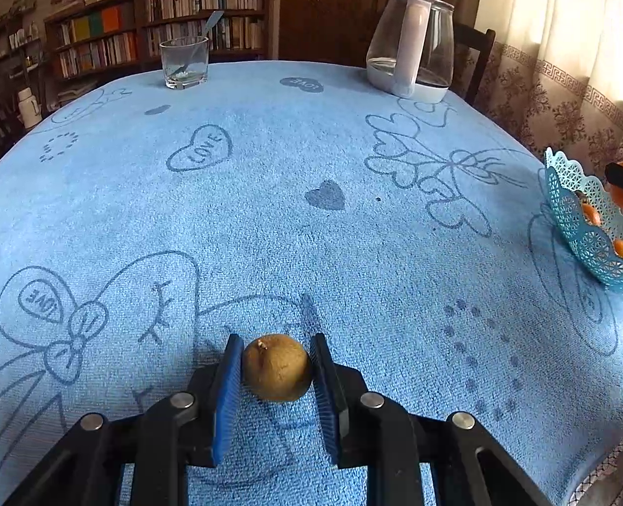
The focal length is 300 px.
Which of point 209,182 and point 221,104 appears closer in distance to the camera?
point 209,182

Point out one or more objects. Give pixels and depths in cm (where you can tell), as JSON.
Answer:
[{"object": "drinking glass", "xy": [185, 61]}, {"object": "small brown round fruit", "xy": [277, 368], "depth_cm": 10.1}, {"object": "blue tablecloth", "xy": [230, 216], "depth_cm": 19.8}]

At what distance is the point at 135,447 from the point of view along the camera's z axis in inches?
2.18

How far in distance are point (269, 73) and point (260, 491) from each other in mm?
519

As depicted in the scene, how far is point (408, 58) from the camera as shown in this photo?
346mm

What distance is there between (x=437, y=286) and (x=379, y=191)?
9.5 centimetres

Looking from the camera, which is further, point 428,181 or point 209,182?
point 428,181

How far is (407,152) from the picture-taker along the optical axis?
289mm

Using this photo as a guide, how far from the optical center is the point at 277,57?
5.574ft

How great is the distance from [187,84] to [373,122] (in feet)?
0.911

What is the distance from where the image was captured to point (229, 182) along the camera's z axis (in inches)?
8.79

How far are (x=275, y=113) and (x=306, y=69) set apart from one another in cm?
22.8

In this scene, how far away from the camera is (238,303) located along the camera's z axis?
0.154 m

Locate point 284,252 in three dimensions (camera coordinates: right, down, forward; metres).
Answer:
(-0.016, -0.001, 0.181)

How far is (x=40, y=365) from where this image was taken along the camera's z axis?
10.3 centimetres

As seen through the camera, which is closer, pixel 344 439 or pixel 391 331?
pixel 344 439

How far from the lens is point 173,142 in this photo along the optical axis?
257 mm

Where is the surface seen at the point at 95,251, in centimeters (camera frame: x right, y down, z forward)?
(-14.0, -0.2, 16.2)
